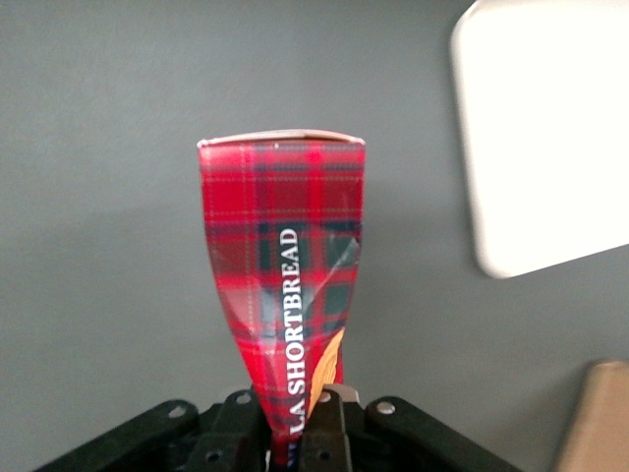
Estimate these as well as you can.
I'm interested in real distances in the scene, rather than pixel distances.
**Question:** how far between the point at [434, 178] and the point at [90, 68]
Round it.
**Answer:** Roughly 0.31 m.

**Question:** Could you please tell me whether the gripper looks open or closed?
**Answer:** The gripper looks mostly closed, with its fingers around the lower end of a package.

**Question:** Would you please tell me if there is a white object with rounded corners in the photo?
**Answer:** Yes, there is a white object with rounded corners at the upper right.

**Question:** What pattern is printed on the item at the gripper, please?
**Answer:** A tartan plaid pattern

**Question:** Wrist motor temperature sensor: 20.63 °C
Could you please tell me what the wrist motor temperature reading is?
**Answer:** The wrist motor temperature reading is 20.63 °C.

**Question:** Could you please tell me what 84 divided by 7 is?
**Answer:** 84 divided by 7 is 12.

**Question:** I need to know which is nearer the camera, the box seen at [285, 295] or the point at [90, 68].
**Answer:** The box seen at [285, 295] is in front.

